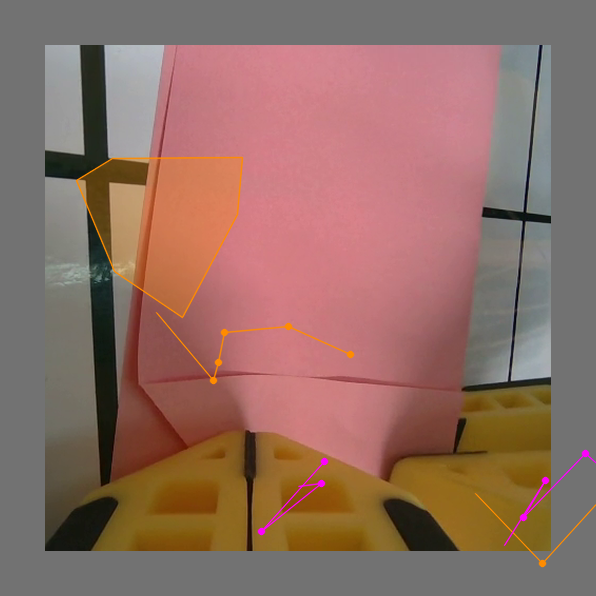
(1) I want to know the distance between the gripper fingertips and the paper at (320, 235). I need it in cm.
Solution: 5.4
